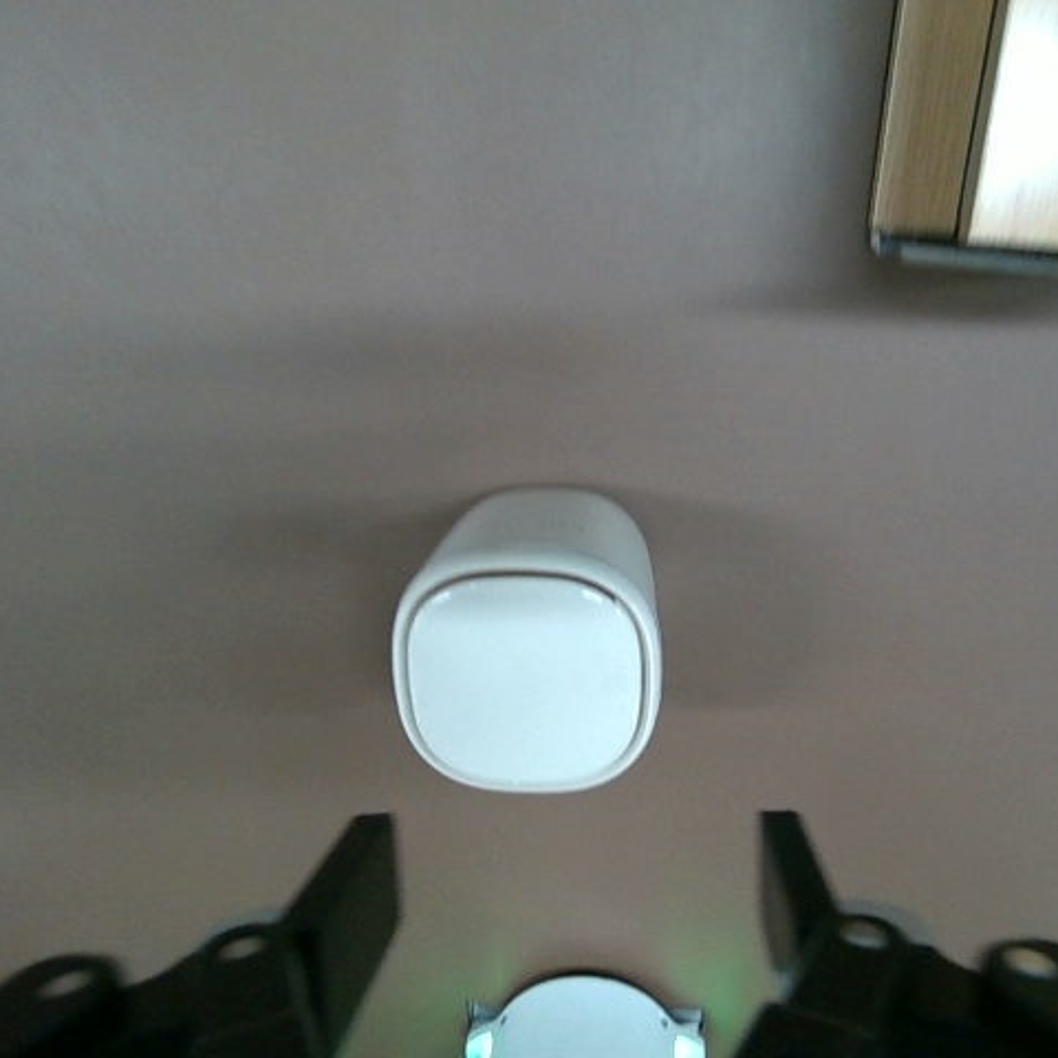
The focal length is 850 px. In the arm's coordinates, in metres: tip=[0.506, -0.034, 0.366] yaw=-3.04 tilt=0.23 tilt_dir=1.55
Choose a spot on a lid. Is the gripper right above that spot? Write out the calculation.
Lid: at (527, 673)
Where the gripper would land: (639, 402)
Error right in the image ≈ -0.054 m
Error up in the image ≈ -0.106 m
Image right, in the arm's axes = (cos(yaw), sin(yaw)) = (cos(-3.04), sin(-3.04)) = (-0.995, -0.101)
Image up, in the arm's axes = (-sin(yaw), cos(yaw)) = (0.101, -0.995)
Move = error right × image right + error up × image up = -0.054 × (-0.995, -0.101) + (-0.106) × (0.101, -0.995) = (0.043, 0.111) m
Goal = tip + move = (0.506, -0.034) + (0.043, 0.111) = (0.549, 0.077) m
Distance to move = √(0.043² + 0.111²) = 0.119 m
Lined up (within 0.02 m)? 0.119 ≥ 0.02, so no
